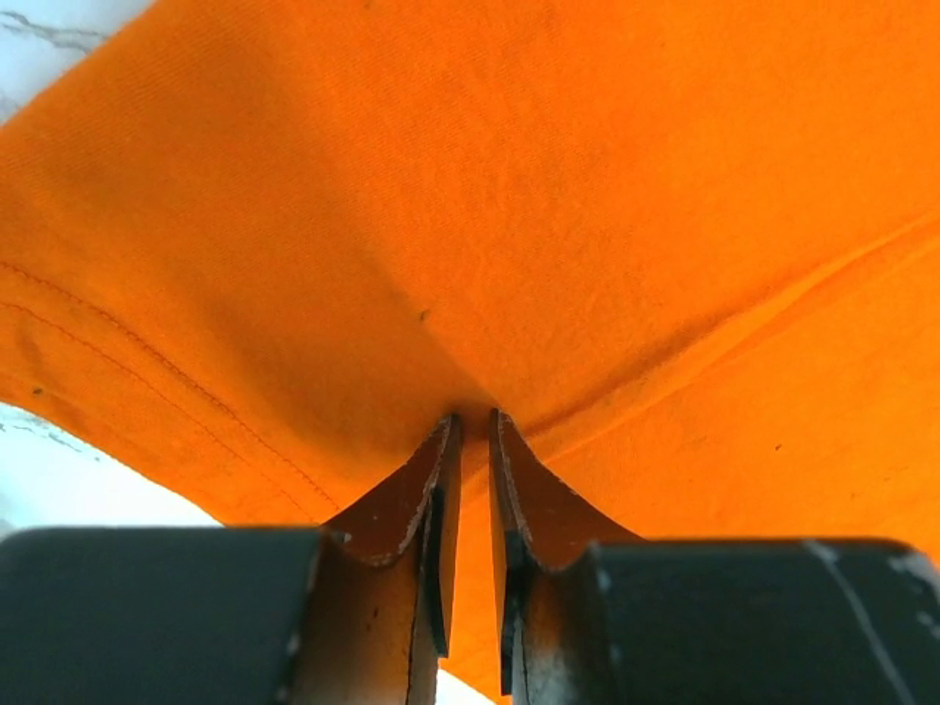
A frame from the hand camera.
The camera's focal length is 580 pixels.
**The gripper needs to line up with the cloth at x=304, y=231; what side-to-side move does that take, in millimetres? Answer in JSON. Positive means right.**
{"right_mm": -34}

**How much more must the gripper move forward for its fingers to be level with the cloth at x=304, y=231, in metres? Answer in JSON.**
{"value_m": 0.015}

